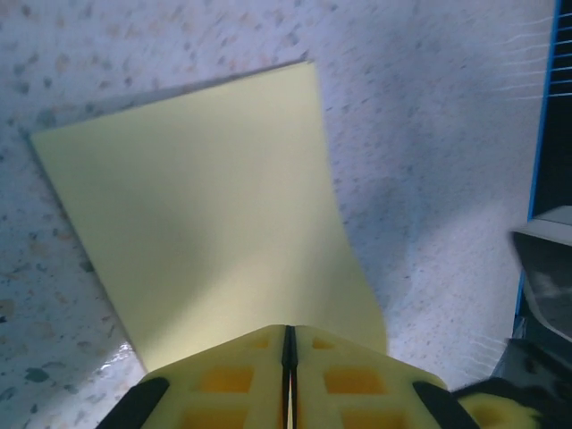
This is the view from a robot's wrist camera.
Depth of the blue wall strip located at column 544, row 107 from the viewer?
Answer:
19.1 inches
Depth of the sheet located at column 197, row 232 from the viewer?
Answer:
4.1 inches
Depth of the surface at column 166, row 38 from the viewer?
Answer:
3.6 inches
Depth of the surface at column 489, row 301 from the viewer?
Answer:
15.4 inches
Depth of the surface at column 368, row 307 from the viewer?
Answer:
7.4 inches
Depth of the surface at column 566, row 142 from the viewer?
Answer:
19.4 inches
